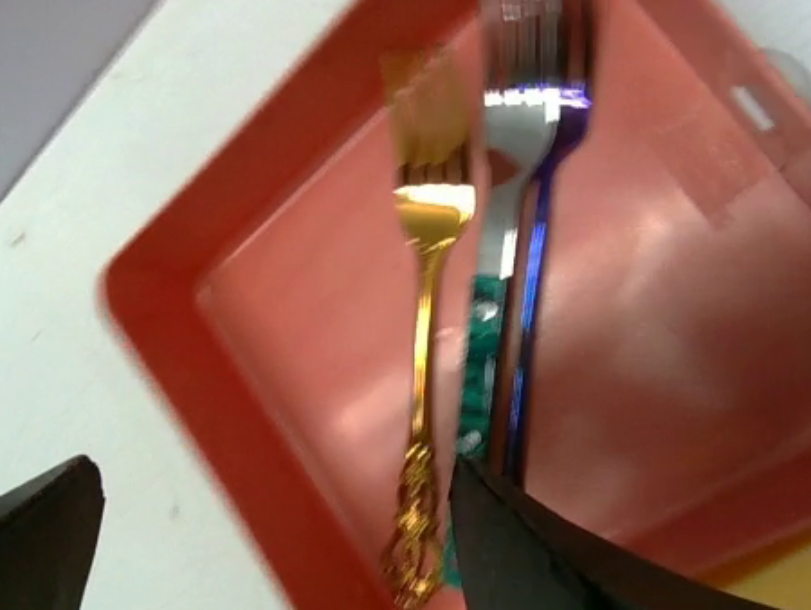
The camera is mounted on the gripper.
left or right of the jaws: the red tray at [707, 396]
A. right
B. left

A

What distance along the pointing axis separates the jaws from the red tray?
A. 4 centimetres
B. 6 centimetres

B

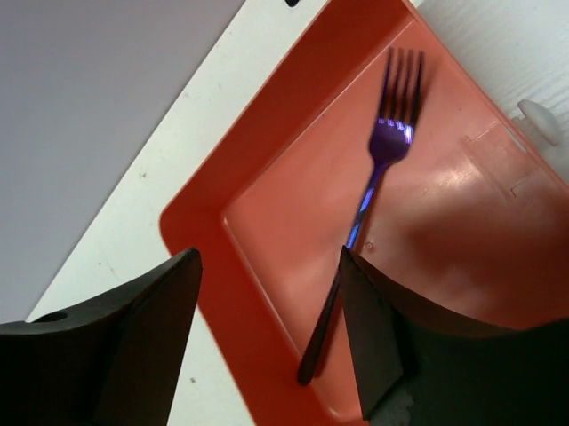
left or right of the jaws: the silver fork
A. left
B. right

B

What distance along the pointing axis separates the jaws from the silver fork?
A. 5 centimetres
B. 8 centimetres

B

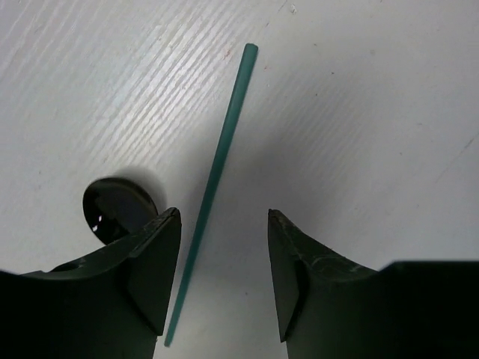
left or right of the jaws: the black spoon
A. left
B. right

A

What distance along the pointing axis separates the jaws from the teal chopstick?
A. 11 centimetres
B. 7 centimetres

B

